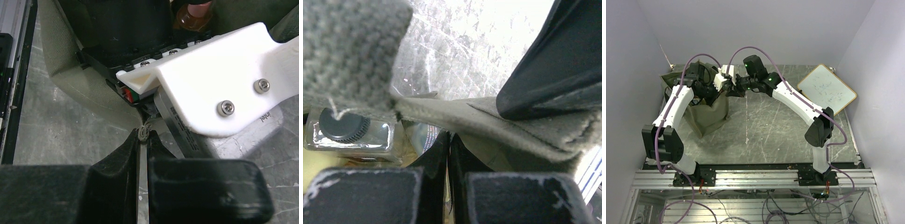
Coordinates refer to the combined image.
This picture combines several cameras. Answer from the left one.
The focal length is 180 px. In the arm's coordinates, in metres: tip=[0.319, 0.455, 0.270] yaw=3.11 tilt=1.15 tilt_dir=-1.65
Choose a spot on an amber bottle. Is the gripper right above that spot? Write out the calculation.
Amber bottle: pixel (194, 14)
Spot straight below the gripper: (149, 131)
Error right in the picture ≈ 0.075 m
Error up in the picture ≈ 0.194 m
Picture right, in the arm's axes = (cos(yaw), sin(yaw)) = (cos(3.11), sin(3.11)) = (-1.000, 0.032)
Picture up, in the arm's axes = (-sin(yaw), cos(yaw)) = (-0.032, -1.000)
Move = error right × picture right + error up × picture up = 0.075 × (-1.000, 0.032) + 0.194 × (-0.032, -1.000) = (-0.081, -0.192) m
New position = tip + move = (0.319, 0.455) + (-0.081, -0.192) = (0.238, 0.263) m
Distance to move = √((-0.081)² + (-0.192)²) = 0.208 m
Lined up (within 0.02 m)? 0.208 ≥ 0.02, so no
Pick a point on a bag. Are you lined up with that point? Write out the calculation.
Bag: pixel (70, 70)
Spot straight below the gripper: (149, 131)
Error right in the picture ≈ -0.073 m
Error up in the picture ≈ 0.058 m
Picture right, in the arm's axes = (cos(yaw), sin(yaw)) = (cos(3.11), sin(3.11)) = (-1.000, 0.032)
Picture up, in the arm's axes = (-sin(yaw), cos(yaw)) = (-0.032, -1.000)
Move = error right × picture right + error up × picture up = -0.073 × (-1.000, 0.032) + 0.058 × (-0.032, -1.000) = (0.071, -0.060) m
New position = tip + move = (0.319, 0.455) + (0.071, -0.060) = (0.390, 0.395) m
Distance to move = √(0.071² + (-0.060)²) = 0.093 m
Lined up (within 0.02 m)? 0.093 ≥ 0.02, so no
